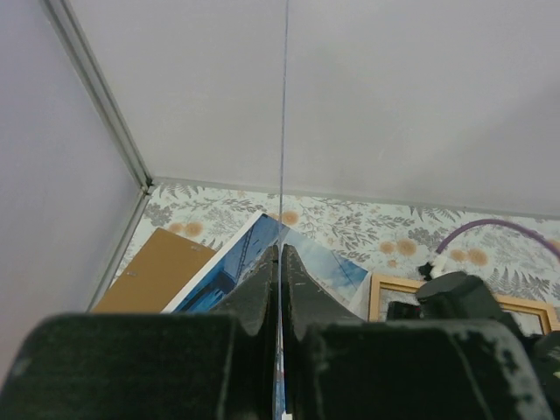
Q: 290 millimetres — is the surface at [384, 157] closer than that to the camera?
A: no
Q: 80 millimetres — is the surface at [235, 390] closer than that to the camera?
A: yes
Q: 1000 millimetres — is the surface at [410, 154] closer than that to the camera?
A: yes
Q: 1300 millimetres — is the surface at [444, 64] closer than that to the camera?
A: yes
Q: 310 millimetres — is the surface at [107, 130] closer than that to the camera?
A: no
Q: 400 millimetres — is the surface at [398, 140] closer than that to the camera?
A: no
